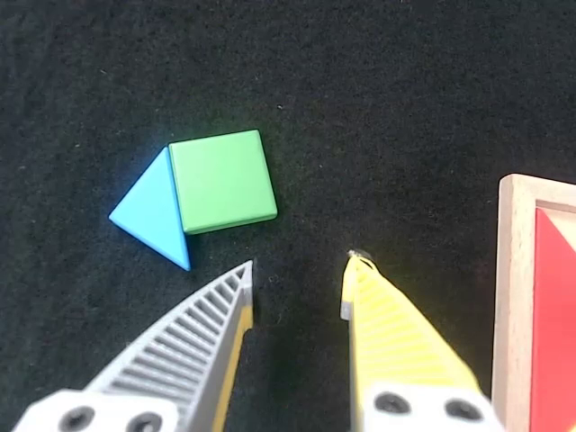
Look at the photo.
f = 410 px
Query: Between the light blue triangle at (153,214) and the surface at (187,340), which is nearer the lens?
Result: The surface at (187,340).
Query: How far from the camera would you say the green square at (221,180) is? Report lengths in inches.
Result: 6.0 in.
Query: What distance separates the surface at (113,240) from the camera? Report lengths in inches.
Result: 6.0 in.
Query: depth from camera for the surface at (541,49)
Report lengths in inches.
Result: 7.6 in.
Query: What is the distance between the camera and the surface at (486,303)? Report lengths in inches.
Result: 6.4 in.
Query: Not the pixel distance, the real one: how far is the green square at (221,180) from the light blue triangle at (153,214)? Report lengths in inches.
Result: 1.1 in.
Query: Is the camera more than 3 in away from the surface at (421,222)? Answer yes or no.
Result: Yes.
